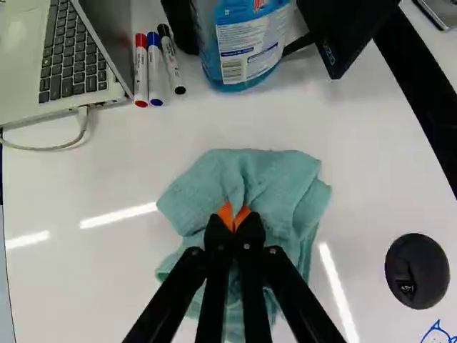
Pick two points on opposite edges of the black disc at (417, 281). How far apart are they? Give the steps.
Physical size ≈ 9.1 cm
Opposite edges: (417, 233), (417, 309)
Apparent size = 309 - 233 = 76 px
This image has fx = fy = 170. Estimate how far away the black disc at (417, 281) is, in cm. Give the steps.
Depth = focal length · physical size / apparent size = 170 · 9.1 / 76 = 20.4 cm
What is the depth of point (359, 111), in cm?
24.8
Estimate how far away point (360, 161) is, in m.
0.233
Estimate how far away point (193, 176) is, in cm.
21.2
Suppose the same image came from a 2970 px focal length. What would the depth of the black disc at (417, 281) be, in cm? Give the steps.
Depth = focal length · physical size / apparent size = 2970 · 9.1 / 76 = 355.6 cm
